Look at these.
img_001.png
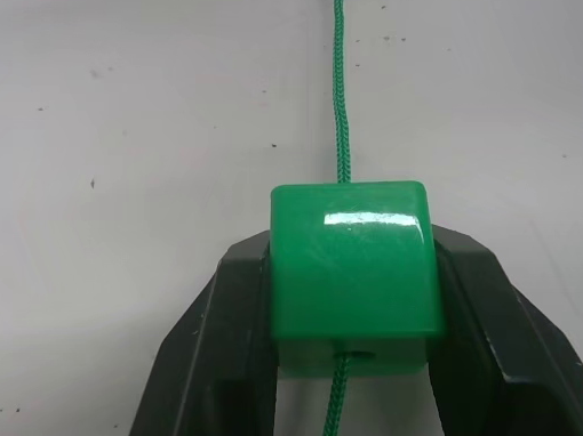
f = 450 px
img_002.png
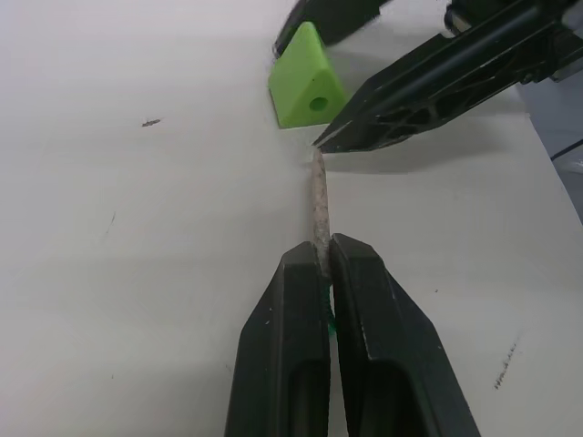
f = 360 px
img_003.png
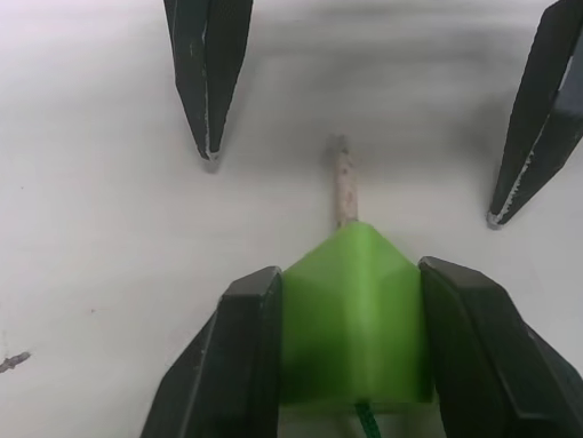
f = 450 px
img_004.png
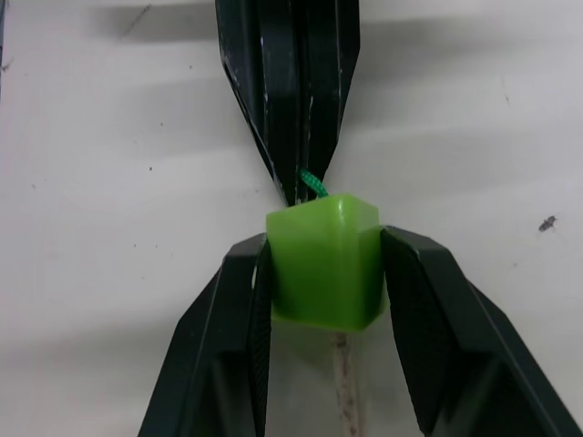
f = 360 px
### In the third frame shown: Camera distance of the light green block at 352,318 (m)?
0.078

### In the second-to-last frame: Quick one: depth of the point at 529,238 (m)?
0.110

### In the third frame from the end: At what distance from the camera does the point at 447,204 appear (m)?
0.123

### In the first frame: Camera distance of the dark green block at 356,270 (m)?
0.074

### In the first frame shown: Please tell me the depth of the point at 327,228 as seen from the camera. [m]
0.078

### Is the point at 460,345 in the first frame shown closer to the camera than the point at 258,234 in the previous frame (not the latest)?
yes

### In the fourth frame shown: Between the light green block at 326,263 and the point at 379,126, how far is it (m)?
0.053

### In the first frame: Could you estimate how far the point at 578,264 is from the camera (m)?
0.101

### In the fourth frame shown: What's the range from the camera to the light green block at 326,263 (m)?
0.081

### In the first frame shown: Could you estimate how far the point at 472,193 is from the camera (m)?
0.108

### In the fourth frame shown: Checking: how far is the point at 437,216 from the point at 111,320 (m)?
0.097

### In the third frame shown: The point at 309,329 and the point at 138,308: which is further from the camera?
point at 138,308

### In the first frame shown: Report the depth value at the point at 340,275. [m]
0.074

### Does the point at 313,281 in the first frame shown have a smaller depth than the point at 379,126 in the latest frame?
yes

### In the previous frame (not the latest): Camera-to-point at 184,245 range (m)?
0.114

